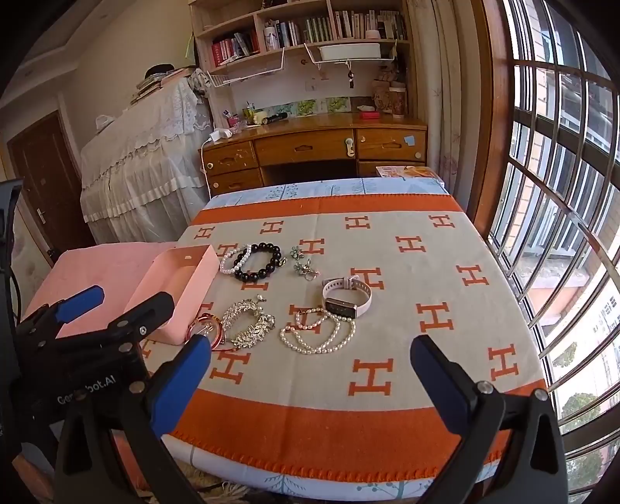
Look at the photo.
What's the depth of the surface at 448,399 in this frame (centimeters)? Its depth is about 6.7 cm.
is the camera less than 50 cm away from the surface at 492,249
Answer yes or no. no
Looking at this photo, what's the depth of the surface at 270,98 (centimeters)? Depth: 129.0 cm.
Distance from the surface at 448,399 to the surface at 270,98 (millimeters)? 1732 mm or so.
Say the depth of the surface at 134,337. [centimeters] About 9.2 cm from the camera.
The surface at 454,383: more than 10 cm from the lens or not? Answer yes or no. no
